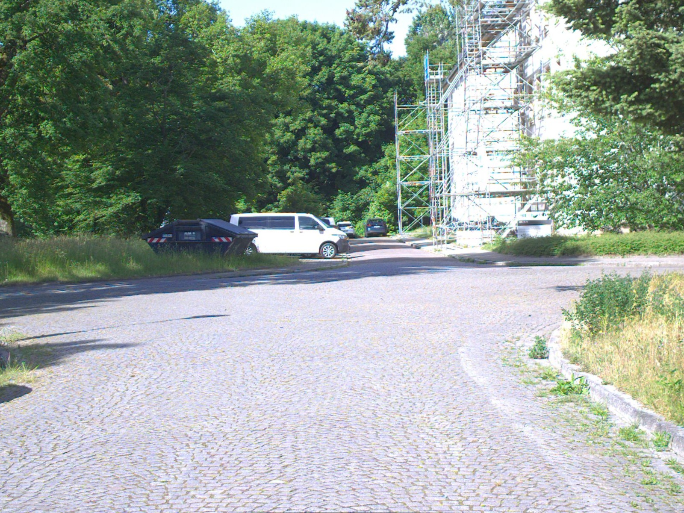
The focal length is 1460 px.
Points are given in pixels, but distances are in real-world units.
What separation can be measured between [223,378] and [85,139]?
48572 millimetres

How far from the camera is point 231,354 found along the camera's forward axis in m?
17.8

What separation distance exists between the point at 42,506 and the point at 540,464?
3.16 metres

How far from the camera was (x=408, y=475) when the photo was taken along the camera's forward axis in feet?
29.5

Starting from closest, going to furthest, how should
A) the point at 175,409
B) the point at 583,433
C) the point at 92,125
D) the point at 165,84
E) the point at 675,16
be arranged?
1. the point at 583,433
2. the point at 175,409
3. the point at 675,16
4. the point at 92,125
5. the point at 165,84

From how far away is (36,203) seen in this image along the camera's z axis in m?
62.5

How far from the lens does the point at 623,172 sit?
161 feet

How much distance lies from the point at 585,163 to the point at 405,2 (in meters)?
24.5

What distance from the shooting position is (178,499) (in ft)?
27.6

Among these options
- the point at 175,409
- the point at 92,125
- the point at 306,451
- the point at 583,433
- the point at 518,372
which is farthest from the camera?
the point at 92,125

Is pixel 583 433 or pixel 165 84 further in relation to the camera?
pixel 165 84

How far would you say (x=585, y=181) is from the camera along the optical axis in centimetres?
5070

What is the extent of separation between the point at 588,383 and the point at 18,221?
53172 millimetres

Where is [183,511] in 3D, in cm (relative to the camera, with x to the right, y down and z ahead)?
(-87, 138, 800)

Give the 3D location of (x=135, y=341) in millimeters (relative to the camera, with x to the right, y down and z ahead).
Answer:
(-2882, 1178, 20434)

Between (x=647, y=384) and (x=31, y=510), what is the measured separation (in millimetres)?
5858

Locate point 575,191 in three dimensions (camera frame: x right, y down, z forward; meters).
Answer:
(8.18, -2.26, 51.29)

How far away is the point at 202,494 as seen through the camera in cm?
852

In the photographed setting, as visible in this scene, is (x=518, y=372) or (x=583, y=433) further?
(x=518, y=372)

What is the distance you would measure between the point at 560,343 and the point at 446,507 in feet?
34.9

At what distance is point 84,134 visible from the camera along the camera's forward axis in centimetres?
6233

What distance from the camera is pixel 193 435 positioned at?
11.0 meters
